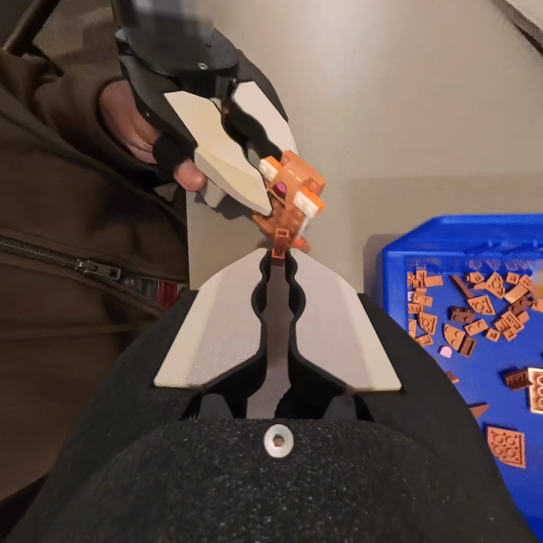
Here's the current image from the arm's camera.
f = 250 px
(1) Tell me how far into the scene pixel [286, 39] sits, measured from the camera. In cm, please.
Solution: 28.1 cm, roughly.
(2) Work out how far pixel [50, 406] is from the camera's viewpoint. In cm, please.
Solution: Roughly 16.8 cm from the viewpoint.
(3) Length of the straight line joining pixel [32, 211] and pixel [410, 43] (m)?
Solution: Roughly 0.379 m.
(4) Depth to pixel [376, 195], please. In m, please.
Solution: Pixel [376, 195] sits about 0.237 m away.
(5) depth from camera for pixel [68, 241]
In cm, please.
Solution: Looks like 20.2 cm.
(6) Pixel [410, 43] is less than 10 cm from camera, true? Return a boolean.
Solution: false
